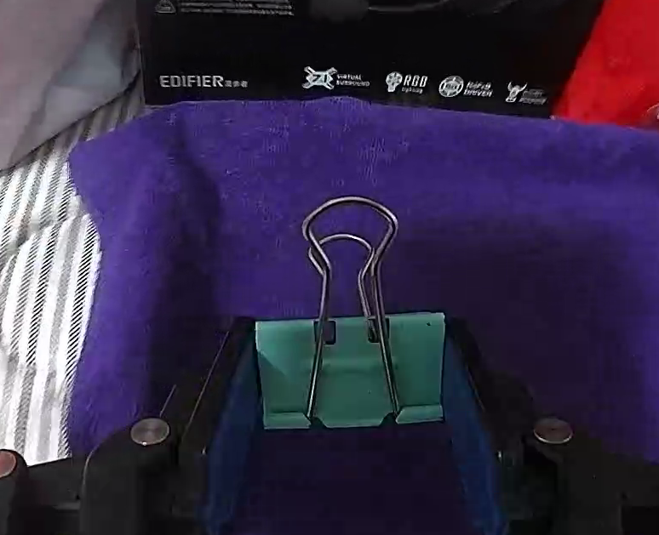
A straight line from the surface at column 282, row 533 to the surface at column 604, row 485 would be 0.10 meters long.
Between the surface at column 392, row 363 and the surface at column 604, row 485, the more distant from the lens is the surface at column 392, row 363.
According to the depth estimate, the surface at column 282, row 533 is 0.14 meters from the camera.
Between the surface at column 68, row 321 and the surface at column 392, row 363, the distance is 0.12 meters.
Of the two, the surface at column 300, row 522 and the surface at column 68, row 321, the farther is the surface at column 68, row 321.
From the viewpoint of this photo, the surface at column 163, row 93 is 0.22 meters away.
